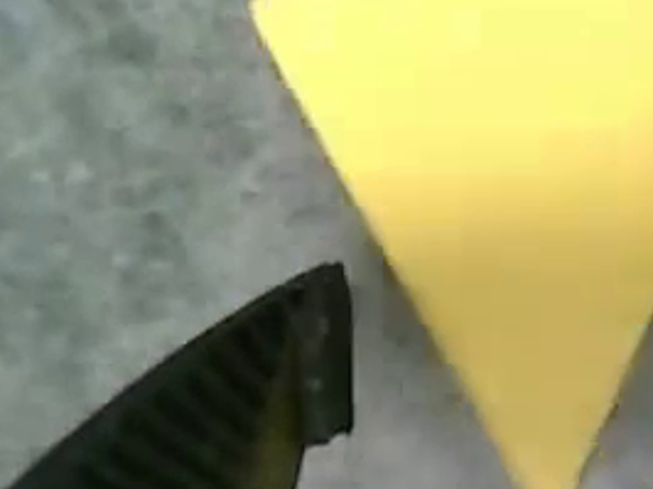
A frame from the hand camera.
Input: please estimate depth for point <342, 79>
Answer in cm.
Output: 11.4 cm
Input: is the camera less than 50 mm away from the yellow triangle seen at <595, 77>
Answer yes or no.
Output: No
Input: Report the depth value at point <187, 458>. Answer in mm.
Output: 100 mm
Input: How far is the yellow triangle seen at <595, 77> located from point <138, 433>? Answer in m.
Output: 0.055 m
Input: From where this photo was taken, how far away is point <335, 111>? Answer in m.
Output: 0.116 m
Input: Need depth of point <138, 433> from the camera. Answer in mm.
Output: 101 mm
